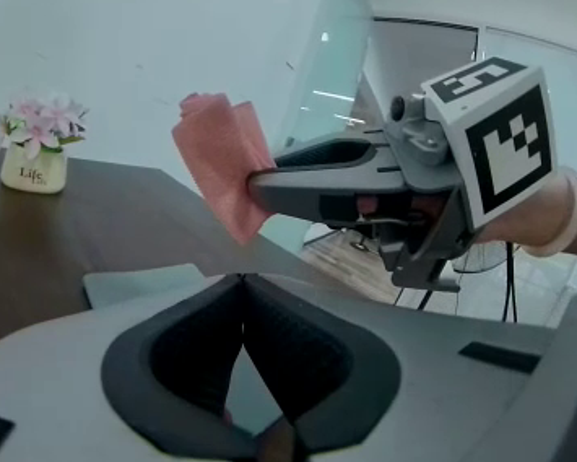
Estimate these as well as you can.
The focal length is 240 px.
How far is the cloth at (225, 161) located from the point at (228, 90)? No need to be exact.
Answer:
960 mm
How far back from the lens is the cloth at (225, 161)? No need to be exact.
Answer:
155 mm
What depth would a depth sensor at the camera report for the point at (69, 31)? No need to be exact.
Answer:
335 mm
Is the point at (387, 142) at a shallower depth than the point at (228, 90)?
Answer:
Yes
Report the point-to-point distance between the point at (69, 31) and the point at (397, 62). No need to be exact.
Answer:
2974 mm
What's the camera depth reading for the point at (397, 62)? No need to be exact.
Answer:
2262 mm
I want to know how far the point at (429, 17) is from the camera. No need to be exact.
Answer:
1648 mm
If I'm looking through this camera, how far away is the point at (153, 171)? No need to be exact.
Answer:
747 mm
